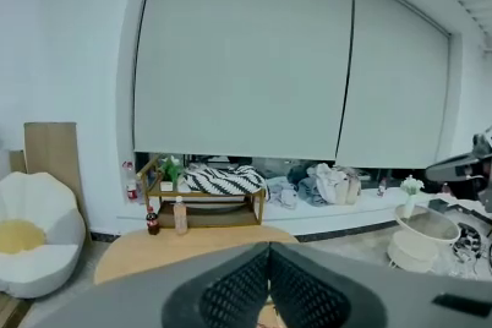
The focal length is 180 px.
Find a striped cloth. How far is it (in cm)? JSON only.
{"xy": [242, 181], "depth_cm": 101.5}
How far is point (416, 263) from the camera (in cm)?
116.4
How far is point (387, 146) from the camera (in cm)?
185.1
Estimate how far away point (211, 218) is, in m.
1.16
